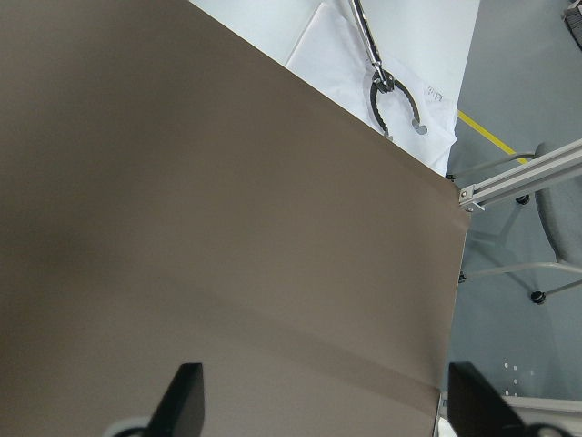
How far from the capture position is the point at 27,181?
37.0cm

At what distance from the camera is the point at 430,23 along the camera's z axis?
78.2 cm

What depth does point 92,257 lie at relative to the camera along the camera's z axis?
0.379 m

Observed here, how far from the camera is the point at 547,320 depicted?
6.340 ft

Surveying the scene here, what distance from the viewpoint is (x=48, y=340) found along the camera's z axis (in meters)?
0.347

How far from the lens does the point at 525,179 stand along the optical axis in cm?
54.9

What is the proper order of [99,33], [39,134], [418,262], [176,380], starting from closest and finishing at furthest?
[176,380] → [39,134] → [99,33] → [418,262]

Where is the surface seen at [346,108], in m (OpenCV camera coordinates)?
(0.081, -0.160, 0.624)

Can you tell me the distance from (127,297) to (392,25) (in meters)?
0.622

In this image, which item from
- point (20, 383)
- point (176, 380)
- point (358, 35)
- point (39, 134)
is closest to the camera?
point (176, 380)

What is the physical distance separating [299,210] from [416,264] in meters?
0.187

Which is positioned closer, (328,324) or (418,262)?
(328,324)

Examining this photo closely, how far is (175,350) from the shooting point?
15.38 inches

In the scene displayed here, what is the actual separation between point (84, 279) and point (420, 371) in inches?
15.58

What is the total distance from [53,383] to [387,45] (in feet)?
2.186

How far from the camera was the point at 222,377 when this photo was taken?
1.321ft

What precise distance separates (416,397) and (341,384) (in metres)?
0.111

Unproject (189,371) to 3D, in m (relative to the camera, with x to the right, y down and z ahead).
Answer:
(-0.032, 0.049, 0.132)

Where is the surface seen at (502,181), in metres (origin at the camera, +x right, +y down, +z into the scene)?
(0.290, -0.049, 0.579)

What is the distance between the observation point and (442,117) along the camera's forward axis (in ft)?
2.382

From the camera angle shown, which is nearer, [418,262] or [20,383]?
[20,383]

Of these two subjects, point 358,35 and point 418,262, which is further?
point 358,35

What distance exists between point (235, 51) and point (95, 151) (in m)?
0.209
